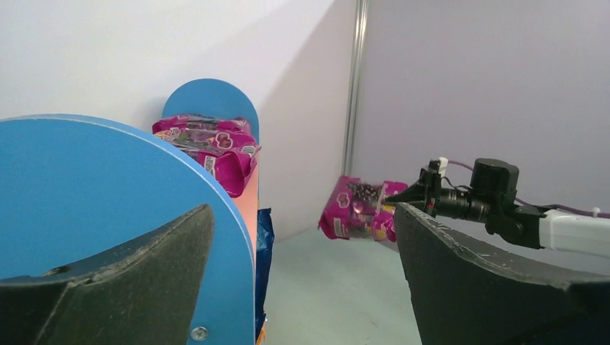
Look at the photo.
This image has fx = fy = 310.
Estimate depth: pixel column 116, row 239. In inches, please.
~6.8 in
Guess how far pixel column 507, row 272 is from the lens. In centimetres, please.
~6.8 cm
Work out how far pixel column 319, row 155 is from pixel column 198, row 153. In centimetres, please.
~73.4 cm
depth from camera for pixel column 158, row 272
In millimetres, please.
~94 mm
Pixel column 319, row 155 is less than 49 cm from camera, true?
no
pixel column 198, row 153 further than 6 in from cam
yes
